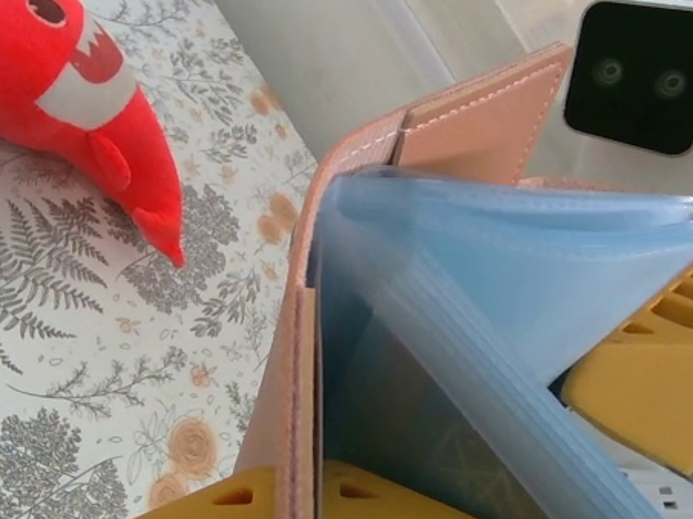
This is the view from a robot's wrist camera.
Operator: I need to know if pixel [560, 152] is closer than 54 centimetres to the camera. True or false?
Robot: False
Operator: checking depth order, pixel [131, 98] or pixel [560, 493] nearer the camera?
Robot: Pixel [560, 493]
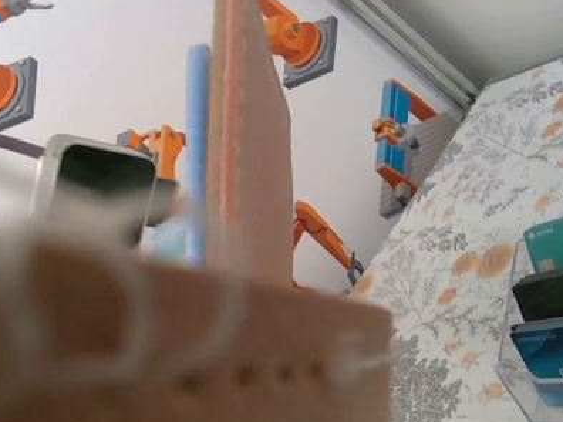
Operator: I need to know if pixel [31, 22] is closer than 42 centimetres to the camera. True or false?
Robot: False
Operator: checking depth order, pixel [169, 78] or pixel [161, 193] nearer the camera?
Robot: Pixel [161, 193]
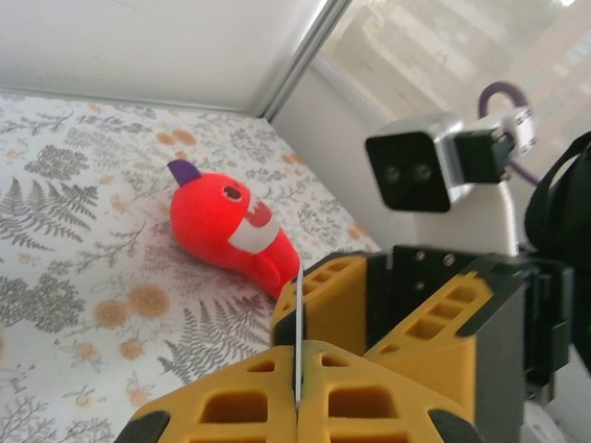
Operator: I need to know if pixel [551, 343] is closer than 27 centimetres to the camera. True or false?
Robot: True
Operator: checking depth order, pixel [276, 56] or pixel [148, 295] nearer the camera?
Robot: Pixel [148, 295]
